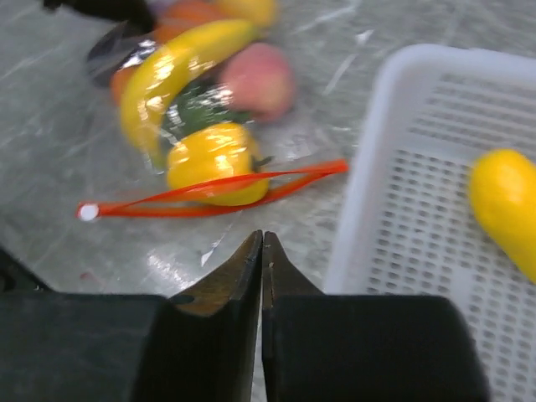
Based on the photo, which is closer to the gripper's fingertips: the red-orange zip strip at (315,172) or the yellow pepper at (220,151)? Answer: the yellow pepper
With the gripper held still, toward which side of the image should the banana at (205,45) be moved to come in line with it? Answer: right
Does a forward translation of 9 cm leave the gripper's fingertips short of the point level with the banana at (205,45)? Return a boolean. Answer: true
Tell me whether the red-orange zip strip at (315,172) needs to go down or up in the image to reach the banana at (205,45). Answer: up
